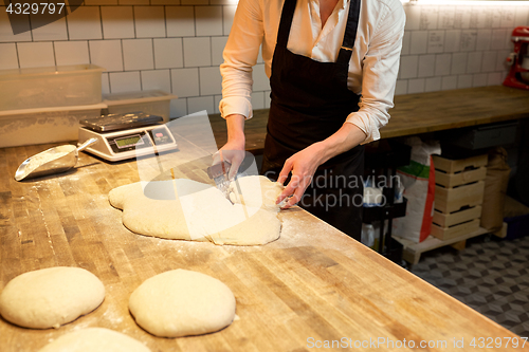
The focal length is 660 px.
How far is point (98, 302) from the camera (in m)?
1.306
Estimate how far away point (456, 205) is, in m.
2.887
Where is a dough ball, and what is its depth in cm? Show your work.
Location: (182, 304)
Endpoints: (129, 304), (234, 304)
Size in the image = 234 − 129 = 105 px
Physical size ≈ 20.2 cm
Depth = focal length × physical size / size in the image = 660 × 20.2 / 105 = 127.0 cm
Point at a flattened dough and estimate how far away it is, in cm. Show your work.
Location: (202, 209)
Endpoints: (111, 203), (276, 214)
Size in the image = √((276 − 111)² + (214 − 203)²) = 165 px
Physical size ≈ 40.6 cm
Depth = focal length × physical size / size in the image = 660 × 40.6 / 165 = 162.4 cm
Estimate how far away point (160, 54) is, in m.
2.603
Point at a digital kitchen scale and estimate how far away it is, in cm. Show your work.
Location: (127, 135)
Endpoints: (79, 134), (174, 137)
Size in the image = √((174 − 79)² + (137 − 134)²) = 95 px
Physical size ≈ 29.7 cm
Depth = focal length × physical size / size in the image = 660 × 29.7 / 95 = 206.3 cm
